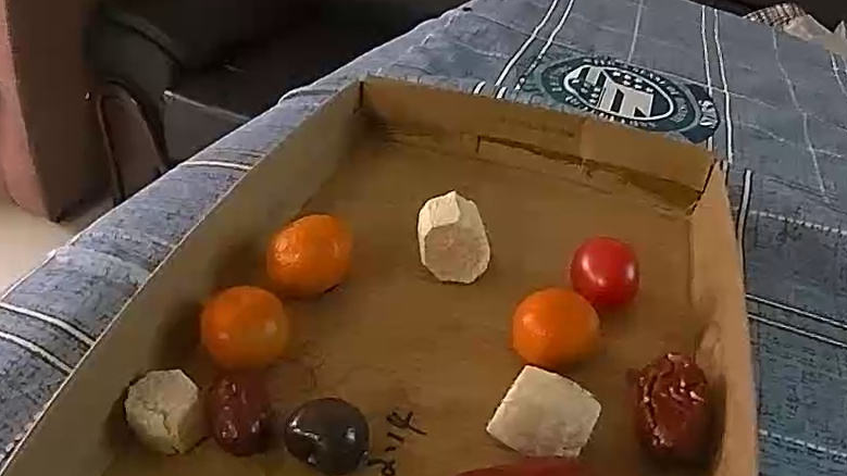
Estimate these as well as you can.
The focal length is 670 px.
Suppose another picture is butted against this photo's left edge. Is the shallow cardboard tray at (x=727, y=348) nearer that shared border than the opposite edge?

no

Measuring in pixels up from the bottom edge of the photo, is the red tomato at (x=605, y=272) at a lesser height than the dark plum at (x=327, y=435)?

no

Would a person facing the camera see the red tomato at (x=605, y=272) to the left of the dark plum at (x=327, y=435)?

yes

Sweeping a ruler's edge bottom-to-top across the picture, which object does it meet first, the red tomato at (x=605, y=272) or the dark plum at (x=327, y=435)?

the dark plum

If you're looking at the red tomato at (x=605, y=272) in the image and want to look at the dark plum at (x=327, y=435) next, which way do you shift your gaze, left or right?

left

